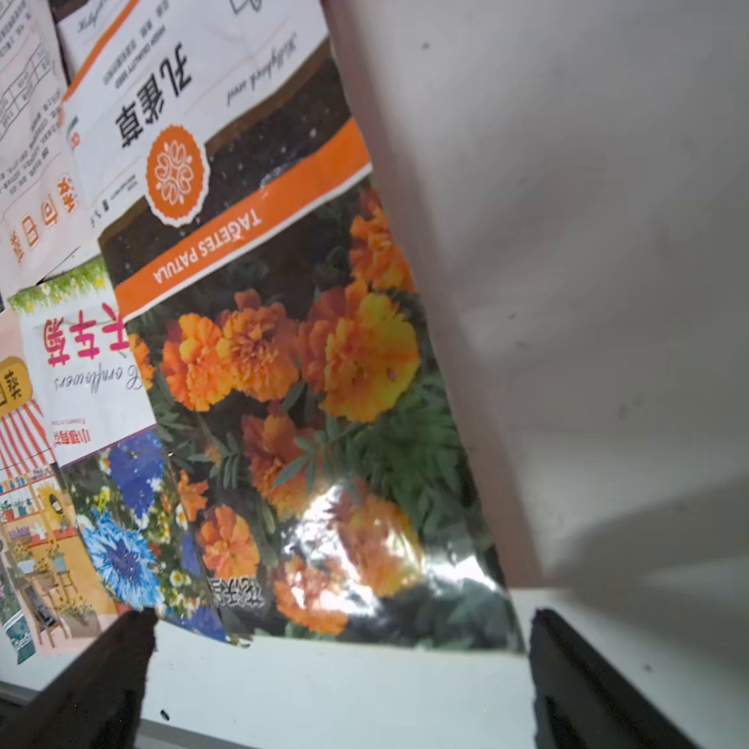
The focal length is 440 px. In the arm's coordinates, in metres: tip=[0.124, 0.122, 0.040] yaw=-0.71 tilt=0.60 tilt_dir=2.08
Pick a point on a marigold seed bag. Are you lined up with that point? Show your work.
Marigold seed bag: pixel (301, 371)
Where the gripper would land if lowered vertically: (387, 567)
Offset right in the image ≈ -0.026 m
Offset up in the image ≈ 0.046 m
Image right, in the arm's axes = (cos(yaw), sin(yaw)) = (cos(-0.71), sin(-0.71)) = (0.758, -0.652)
Image up, in the arm's axes = (-sin(yaw), cos(yaw)) = (0.652, 0.758)
Move = offset right · image right + offset up · image up = -0.026 · (0.758, -0.652) + 0.046 · (0.652, 0.758) = (0.010, 0.052) m
Goal = tip + move = (0.124, 0.122) + (0.010, 0.052) = (0.134, 0.174) m
Length of the move = √(0.010² + 0.052²) = 0.053 m
Lined up (within 0.02 m)? 0.053 ≥ 0.02, so no
